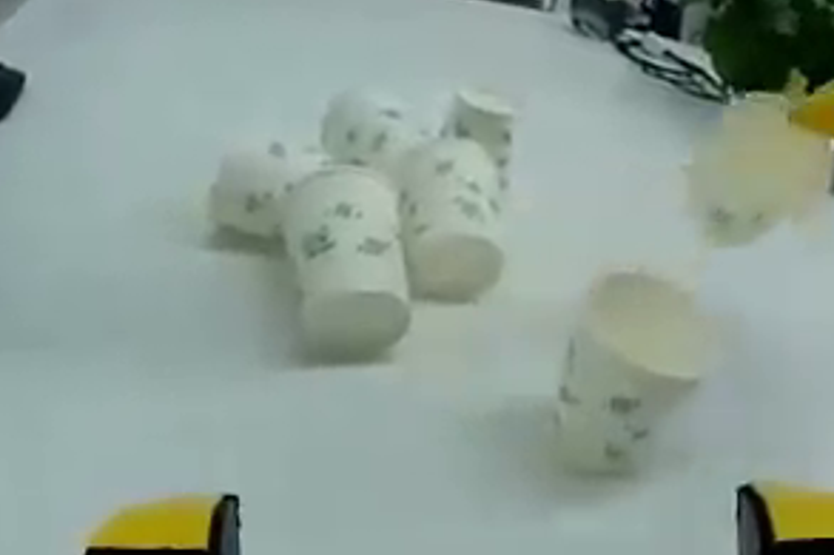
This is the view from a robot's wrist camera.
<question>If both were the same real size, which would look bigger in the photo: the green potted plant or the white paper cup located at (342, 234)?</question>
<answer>the white paper cup</answer>
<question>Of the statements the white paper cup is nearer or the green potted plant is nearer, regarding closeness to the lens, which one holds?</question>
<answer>the white paper cup is nearer</answer>
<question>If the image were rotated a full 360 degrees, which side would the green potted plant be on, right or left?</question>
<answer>right</answer>
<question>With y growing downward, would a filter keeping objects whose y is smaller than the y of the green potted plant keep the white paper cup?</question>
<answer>no</answer>
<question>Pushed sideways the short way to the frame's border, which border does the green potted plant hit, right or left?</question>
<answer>right</answer>
